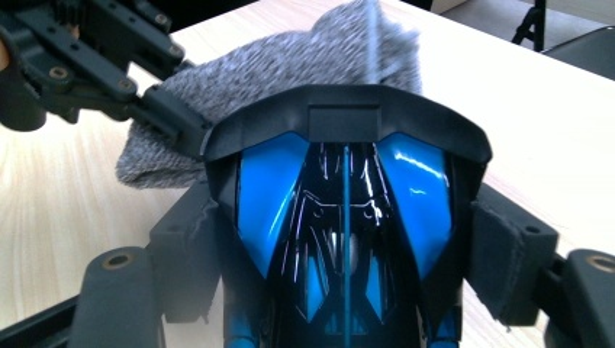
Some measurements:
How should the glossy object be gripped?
Gently, from both sides

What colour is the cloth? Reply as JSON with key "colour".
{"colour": "grey"}

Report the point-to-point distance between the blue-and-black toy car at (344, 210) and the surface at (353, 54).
About 8.0 centimetres.

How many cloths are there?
Just one

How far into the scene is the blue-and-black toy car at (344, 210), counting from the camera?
About 7.5 centimetres.

